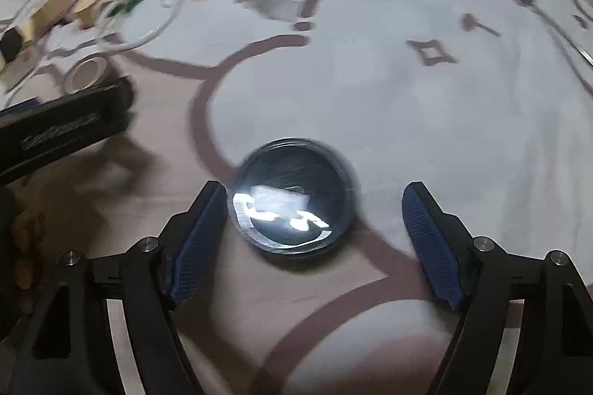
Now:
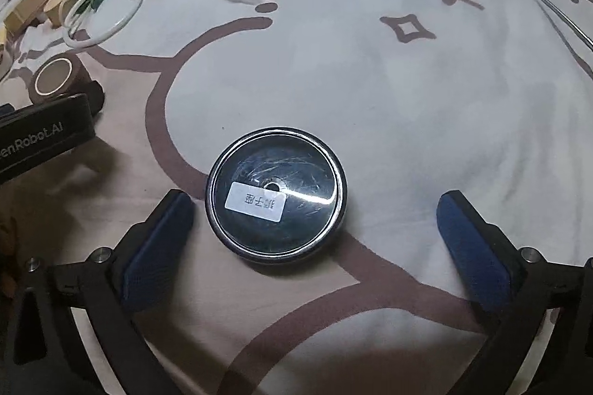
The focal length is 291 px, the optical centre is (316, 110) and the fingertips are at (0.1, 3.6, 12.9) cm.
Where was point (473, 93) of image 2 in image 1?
[488, 115]
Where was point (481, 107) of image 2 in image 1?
[495, 128]
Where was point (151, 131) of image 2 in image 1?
[193, 134]
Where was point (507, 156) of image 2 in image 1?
[516, 174]
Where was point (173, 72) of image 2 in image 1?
[216, 80]
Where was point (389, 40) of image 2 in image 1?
[415, 62]
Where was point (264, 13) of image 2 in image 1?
[302, 31]
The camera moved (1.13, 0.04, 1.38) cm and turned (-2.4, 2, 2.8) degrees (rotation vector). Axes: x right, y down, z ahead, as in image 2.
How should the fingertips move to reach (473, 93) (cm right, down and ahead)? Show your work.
In image 1: (488, 115)
Lens distortion: too large to triangulate
Depth ~ 13.0 cm
Right of the camera ~ 7.8 cm
Down from the camera ~ -0.8 cm
From the fingertips = (right, down, depth) - fingertips = (7.8, -0.8, 13.0) - (0.1, 3.6, 12.9) = (7.7, -4.4, 0.1) cm
Is that point where the fingertips would close? no
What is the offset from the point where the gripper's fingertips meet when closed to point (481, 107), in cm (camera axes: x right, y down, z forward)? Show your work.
In image 1: (495, 128)
Lens distortion: too large to triangulate
Depth ~ 12.6 cm
Right of the camera ~ 8.1 cm
Down from the camera ~ -0.2 cm
From the fingertips = (right, down, depth) - fingertips = (8.1, -0.2, 12.6) - (0.1, 3.6, 12.9) = (8.0, -3.8, -0.3) cm
Is that point where the fingertips would close? no
